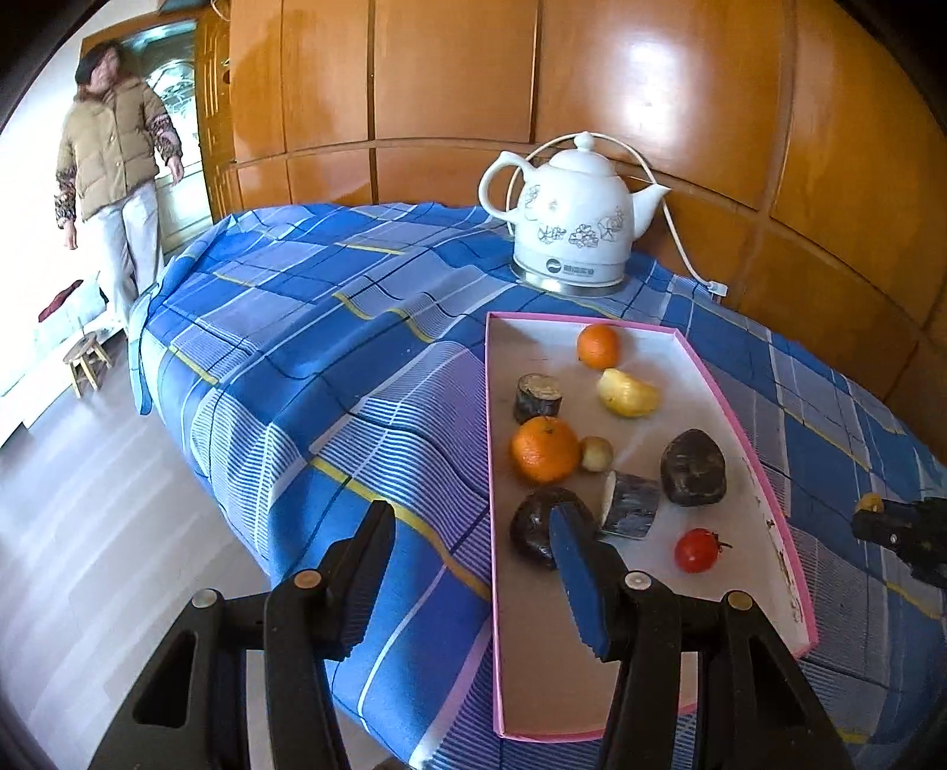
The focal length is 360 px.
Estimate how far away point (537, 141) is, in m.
0.47
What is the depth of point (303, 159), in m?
0.73
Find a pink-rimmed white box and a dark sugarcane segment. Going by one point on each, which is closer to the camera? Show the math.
Pink-rimmed white box: pixel (554, 690), depth ≈ 13.0 cm
Dark sugarcane segment: pixel (537, 391), depth ≈ 23.9 cm
Compare the depths: 13.0 < 23.9
Answer: pink-rimmed white box
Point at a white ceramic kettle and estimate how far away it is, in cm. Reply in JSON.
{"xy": [577, 217], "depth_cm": 34.2}
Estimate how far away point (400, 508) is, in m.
0.18
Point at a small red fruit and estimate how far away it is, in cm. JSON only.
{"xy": [698, 549], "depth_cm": 15.9}
